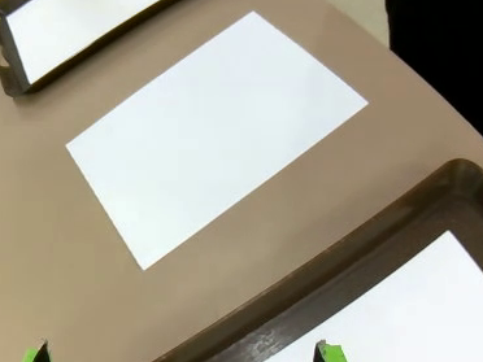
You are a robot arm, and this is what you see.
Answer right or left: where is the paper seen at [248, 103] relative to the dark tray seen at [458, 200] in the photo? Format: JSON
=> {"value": "left"}
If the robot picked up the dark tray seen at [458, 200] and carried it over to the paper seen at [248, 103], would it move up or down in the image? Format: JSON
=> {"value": "up"}
